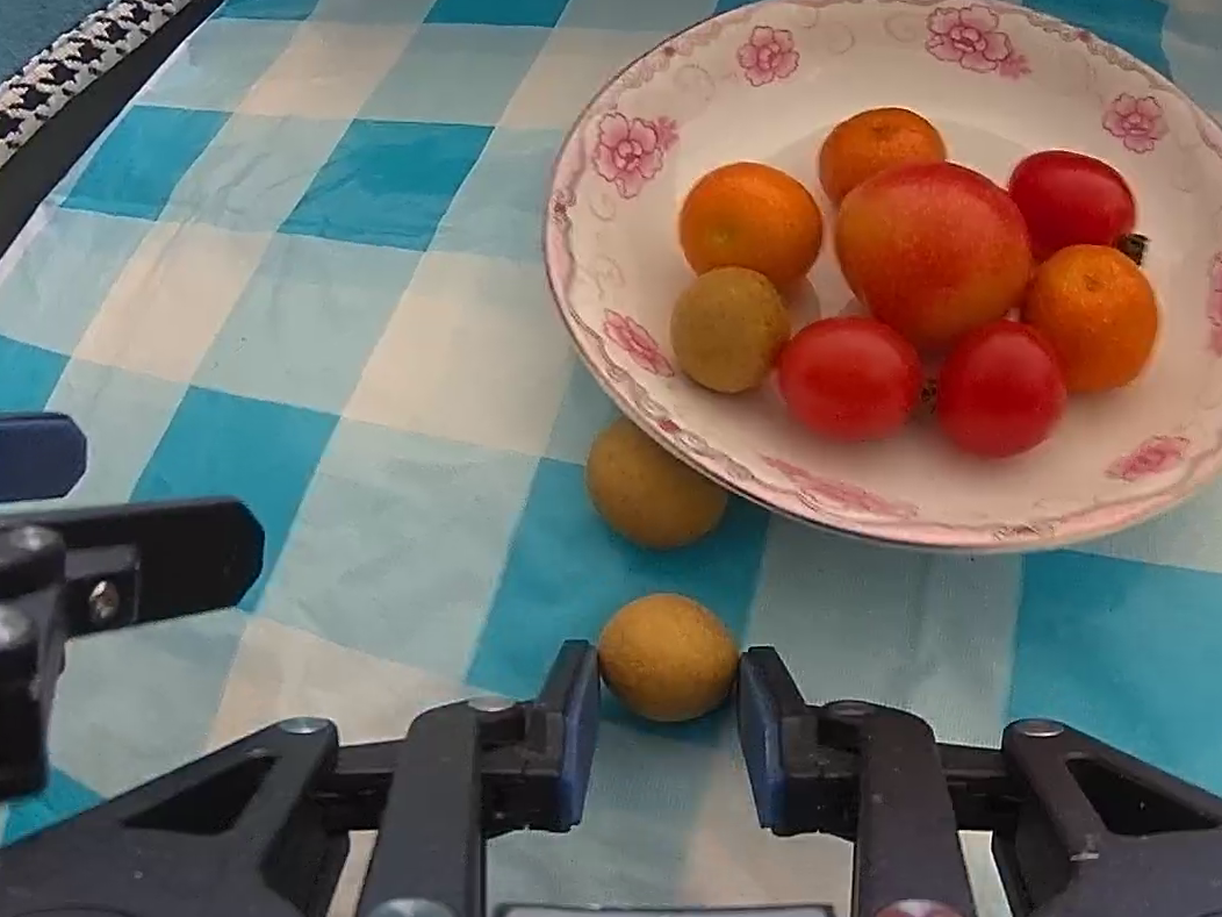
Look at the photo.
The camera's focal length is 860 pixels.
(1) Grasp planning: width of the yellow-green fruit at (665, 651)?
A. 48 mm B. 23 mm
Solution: B
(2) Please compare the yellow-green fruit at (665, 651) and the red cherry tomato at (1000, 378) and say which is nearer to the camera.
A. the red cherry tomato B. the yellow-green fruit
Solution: B
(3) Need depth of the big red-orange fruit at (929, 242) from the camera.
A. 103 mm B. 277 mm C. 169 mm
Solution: C
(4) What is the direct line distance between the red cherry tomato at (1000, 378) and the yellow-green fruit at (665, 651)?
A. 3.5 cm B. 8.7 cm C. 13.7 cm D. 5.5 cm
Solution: B
